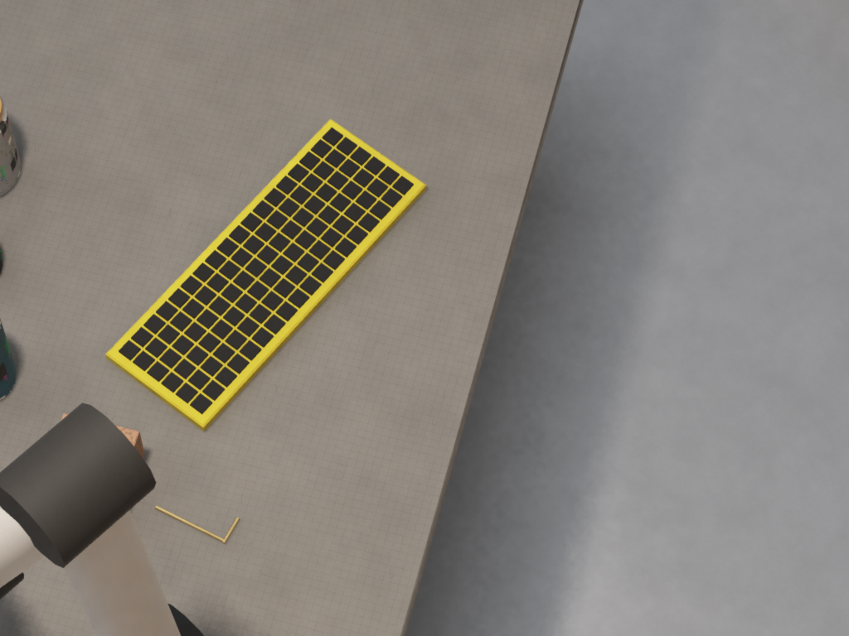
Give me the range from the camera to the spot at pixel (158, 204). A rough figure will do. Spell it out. Two hundred forty-nine centimetres
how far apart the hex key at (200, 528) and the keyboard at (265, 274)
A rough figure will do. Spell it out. Twenty-eight centimetres
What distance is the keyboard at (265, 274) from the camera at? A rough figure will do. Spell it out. Two hundred forty-four centimetres
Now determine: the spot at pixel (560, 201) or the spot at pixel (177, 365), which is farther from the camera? The spot at pixel (560, 201)
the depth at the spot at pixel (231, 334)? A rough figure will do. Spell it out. Two hundred forty centimetres
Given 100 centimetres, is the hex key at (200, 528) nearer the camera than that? No
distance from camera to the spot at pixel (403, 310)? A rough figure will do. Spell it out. Two hundred forty-four centimetres
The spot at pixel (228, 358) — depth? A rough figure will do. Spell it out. Two hundred thirty-nine centimetres
